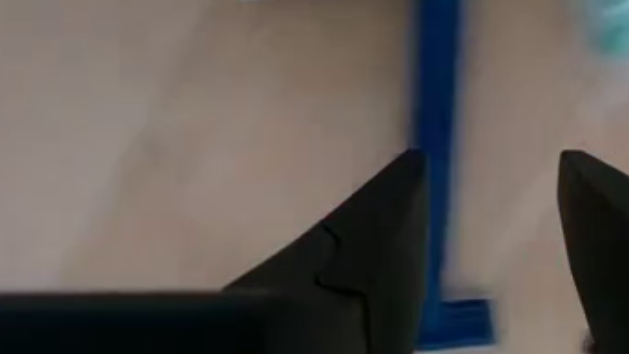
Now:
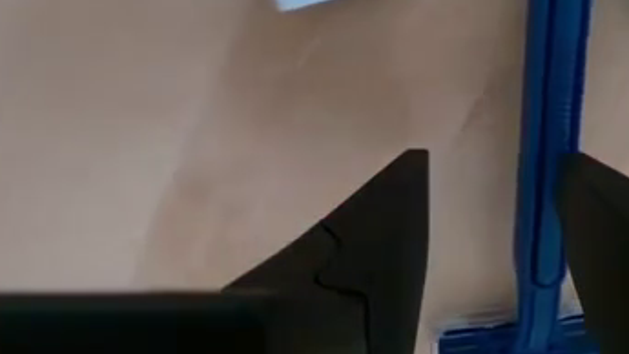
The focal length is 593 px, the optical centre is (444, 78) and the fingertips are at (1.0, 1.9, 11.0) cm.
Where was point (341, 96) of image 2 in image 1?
[293, 77]
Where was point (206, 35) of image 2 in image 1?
[174, 16]
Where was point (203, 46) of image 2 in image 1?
[174, 24]
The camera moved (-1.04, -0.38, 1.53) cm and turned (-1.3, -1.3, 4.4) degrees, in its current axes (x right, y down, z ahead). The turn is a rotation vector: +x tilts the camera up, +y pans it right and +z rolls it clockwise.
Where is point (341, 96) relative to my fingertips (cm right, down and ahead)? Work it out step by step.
In image 1: (293, 77)
Lens distortion: small
Corrected for the turn = (293, 77) rotated by (1.3, 1.3, -4.4) degrees = (307, 75)
Parallax in x = 307 - 341 = -34 px
Pixels from centre = 307 - 444 = -137 px
Depth = (focal length * move right - pixels from centre * move ahead) / parallax = (593 * (-1.04) - (-137) * 1.53) / (-34) = (-616.72 - (-209.61)) / (-34) = -407.11 / (-34) = 12.0 cm
Right of the camera = (x - centre x) * depth / focal length = (341 - 444) * 12.0 / 593 = -2.1 cm
Down from the camera = (y - centre y) * depth / focal length = (96 - 78) * 12.0 / 593 = 0.4 cm
Offset = (right, down, depth) - fingertips = (-2.1, 0.4, 12.0) - (1.0, 1.9, 11.0) = (-3.1, -1.5, 1.0) cm
Between the fingers? maybe
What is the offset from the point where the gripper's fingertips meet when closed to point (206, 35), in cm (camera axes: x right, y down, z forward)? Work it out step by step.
In image 1: (174, 16)
Lens distortion: small, but the shift is too small to rely on once the turn is undone
Depth: about 10.2 cm
Right of the camera = (x - centre x) * depth / focal length = (206 - 444) * 10.2 / 593 = -4.1 cm
Down from the camera = (y - centre y) * depth / focal length = (35 - 78) * 10.2 / 593 = -0.7 cm
Offset = (right, down, depth) - fingertips = (-4.1, -0.7, 10.2) - (1.0, 1.9, 11.0) = (-5.1, -2.6, -0.8) cm
Between the fingers? no
